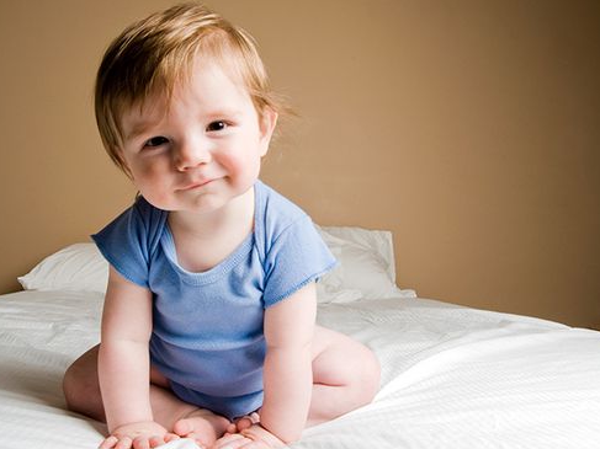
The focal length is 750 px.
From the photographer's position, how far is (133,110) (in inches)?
35.6

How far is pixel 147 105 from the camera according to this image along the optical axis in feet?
2.92

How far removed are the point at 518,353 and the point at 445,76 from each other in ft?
7.15

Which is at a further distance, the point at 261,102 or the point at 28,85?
the point at 28,85

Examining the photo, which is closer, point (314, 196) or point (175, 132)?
point (175, 132)

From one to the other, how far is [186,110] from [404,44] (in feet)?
8.74

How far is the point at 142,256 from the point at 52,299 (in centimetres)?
143

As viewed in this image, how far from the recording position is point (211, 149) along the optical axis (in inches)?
35.8

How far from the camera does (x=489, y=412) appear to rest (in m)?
1.03

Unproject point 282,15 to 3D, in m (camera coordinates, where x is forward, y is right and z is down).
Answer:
(3.28, -0.08, -0.91)

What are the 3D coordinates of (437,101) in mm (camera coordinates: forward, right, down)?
(3420, 623, -556)

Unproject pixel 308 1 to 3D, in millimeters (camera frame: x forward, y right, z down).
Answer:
(3302, 38, -976)

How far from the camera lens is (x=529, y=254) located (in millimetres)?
3522

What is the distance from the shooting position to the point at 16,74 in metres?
3.13

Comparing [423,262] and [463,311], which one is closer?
[463,311]

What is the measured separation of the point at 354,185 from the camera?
3.36 metres

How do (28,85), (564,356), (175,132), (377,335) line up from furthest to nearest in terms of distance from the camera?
(28,85) → (377,335) → (564,356) → (175,132)

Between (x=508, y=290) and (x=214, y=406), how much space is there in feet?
8.55

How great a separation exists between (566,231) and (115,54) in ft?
9.94

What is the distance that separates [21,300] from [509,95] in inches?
92.1

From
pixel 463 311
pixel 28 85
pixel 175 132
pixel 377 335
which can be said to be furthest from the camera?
pixel 28 85

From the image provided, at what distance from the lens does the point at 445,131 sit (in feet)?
11.2

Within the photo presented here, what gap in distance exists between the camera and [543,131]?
3526 mm
